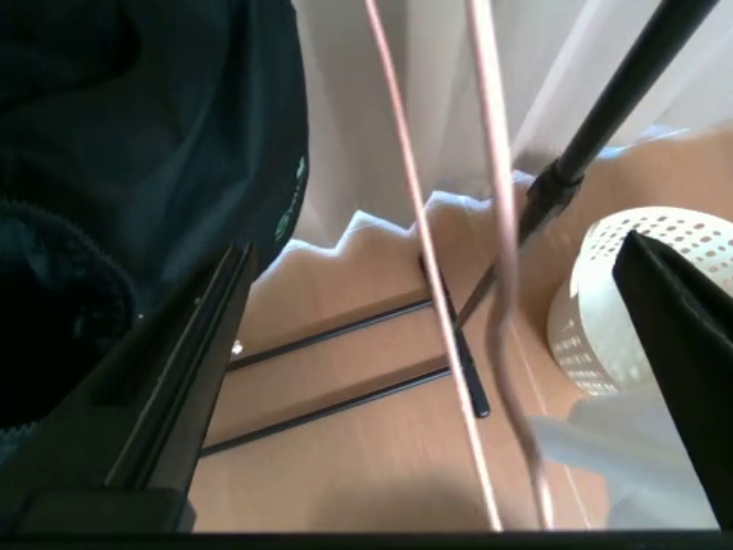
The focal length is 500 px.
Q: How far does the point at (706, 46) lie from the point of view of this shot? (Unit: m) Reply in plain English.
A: About 0.878 meters.
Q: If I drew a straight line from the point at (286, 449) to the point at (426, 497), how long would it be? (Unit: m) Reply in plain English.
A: I get 0.323 meters.
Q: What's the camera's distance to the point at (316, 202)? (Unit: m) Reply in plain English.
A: It's roughly 0.936 meters from the lens.
